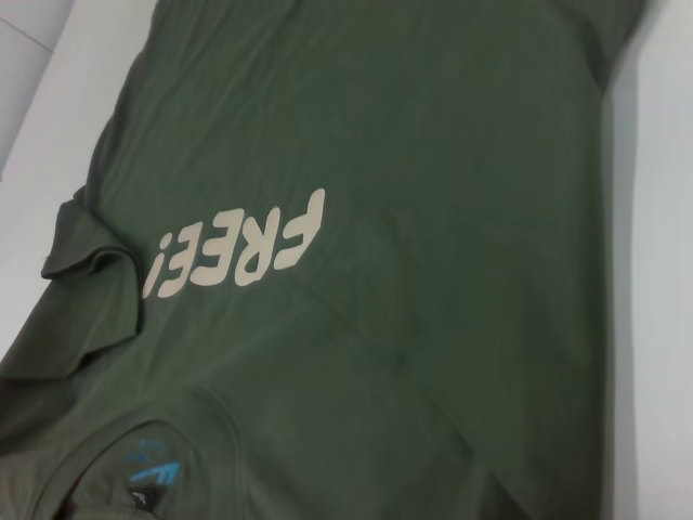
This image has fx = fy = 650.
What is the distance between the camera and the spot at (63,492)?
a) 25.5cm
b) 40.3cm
b) 40.3cm
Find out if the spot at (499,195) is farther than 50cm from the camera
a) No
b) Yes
a) No
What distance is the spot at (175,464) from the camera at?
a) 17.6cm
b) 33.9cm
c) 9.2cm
b) 33.9cm
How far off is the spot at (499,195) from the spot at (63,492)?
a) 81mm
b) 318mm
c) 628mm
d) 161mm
b) 318mm
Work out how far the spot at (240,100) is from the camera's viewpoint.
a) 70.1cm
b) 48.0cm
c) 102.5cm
b) 48.0cm
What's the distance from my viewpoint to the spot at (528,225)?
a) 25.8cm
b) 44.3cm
a) 25.8cm
